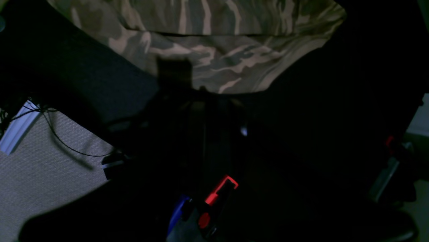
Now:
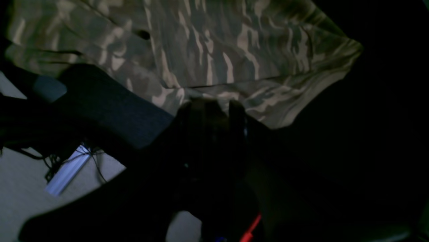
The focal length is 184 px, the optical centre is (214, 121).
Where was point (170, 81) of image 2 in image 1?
[132, 19]
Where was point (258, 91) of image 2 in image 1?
[236, 49]
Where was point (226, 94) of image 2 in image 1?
[201, 48]
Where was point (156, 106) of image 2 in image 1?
[115, 52]
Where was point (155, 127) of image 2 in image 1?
[113, 78]
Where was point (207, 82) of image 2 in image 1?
[180, 30]
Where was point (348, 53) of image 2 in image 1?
[332, 19]
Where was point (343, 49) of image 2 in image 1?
[328, 14]
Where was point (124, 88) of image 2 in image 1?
[70, 23]
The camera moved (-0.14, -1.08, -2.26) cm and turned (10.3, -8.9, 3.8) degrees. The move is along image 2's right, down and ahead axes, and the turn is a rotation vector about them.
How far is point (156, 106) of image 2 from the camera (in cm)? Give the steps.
Match in image 1: (115, 52)
Lens distortion: small
With the camera's turn undone = (115, 52) rotated by (-10.3, 8.9, -3.8) degrees = (150, 96)
Disparity in y = 96 - 106 = -10 px
Pixels from centre = 96 - 121 = -25 px
Depth = (focal length · move down - pixels from centre · move ahead) / disparity = (184 · (-1.08) - (-25) · (-2.26)) / (-10) = (-198.72 - 56.5) / (-10) = -255.22 / (-10) = 25.5 cm
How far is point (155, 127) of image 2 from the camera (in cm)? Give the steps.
Match in image 1: (113, 78)
Lens distortion: small
With the camera's turn undone = (113, 78) rotated by (-10.3, 8.9, -3.8) degrees = (148, 119)
Disparity in y = 119 - 127 = -8 px, too small to triangulate
Estimated depth ≈ 25.2 cm
